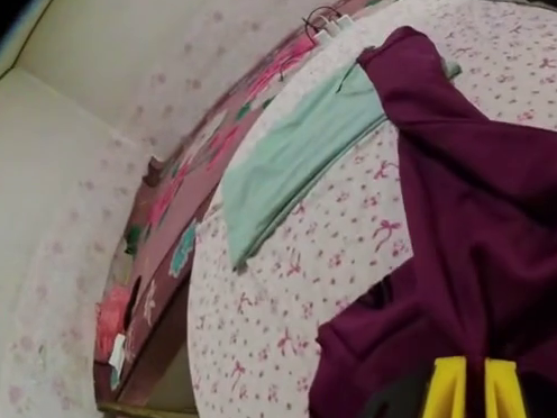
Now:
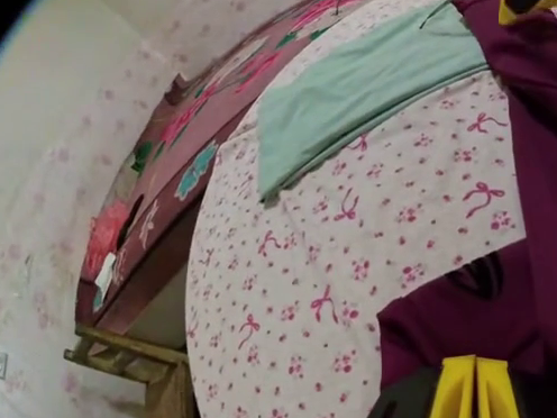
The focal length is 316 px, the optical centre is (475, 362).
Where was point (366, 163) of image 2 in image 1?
[305, 224]
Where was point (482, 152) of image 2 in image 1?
[384, 194]
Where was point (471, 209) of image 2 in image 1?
[378, 244]
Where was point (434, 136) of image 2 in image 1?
[350, 190]
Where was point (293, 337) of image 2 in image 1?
[268, 372]
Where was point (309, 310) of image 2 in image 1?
[277, 349]
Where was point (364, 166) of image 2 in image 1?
[303, 227]
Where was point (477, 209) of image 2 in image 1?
[382, 243]
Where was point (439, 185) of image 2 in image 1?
[355, 231]
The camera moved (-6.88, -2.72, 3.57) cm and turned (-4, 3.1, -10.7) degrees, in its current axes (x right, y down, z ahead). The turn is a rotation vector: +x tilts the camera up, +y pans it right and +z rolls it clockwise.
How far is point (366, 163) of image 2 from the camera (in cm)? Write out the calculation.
Same point in image 1: (305, 224)
Lens distortion: too large to triangulate
Estimated depth ≈ 22.5 cm
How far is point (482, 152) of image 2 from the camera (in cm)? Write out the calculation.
Same point in image 1: (384, 194)
Lens distortion: too large to triangulate
Estimated depth ≈ 20.0 cm
